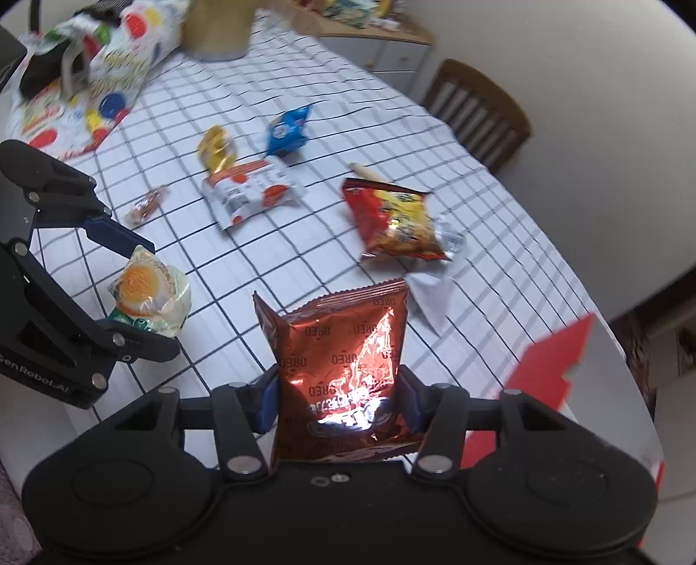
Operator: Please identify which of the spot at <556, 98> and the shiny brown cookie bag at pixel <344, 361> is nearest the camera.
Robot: The shiny brown cookie bag at pixel <344, 361>.
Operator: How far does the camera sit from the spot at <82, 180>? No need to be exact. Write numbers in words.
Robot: Fifteen centimetres.
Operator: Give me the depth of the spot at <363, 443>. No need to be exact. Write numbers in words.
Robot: Twelve centimetres.
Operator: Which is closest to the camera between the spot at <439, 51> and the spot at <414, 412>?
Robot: The spot at <414, 412>.
